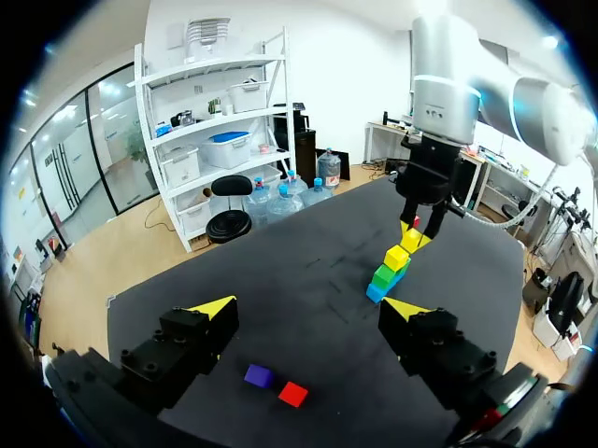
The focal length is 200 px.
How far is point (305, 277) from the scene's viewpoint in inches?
15.38

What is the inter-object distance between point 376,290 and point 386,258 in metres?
0.061

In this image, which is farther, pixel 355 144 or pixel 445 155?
pixel 355 144

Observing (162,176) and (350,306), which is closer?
(350,306)

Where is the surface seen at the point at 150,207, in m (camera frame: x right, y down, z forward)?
(-2.237, -0.293, 2.138)

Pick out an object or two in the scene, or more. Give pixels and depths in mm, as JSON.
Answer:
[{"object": "purple cube", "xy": [258, 375], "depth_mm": 211}]

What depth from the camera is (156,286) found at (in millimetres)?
351

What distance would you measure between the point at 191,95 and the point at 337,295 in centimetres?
187.3

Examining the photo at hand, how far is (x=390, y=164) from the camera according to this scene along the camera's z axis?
2.398 metres

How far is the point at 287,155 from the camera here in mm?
1610

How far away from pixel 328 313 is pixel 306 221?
0.276 metres

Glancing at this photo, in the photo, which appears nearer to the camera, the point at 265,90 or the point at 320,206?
the point at 320,206

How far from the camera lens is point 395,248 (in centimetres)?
32.3

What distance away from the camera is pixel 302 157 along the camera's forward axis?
1886 mm

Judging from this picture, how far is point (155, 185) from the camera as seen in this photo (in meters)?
2.487

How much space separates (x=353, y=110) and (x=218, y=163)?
1883 millimetres

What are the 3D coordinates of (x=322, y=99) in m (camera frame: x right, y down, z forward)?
(0.176, -1.523, 1.962)

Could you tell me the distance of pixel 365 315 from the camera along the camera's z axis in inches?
12.48
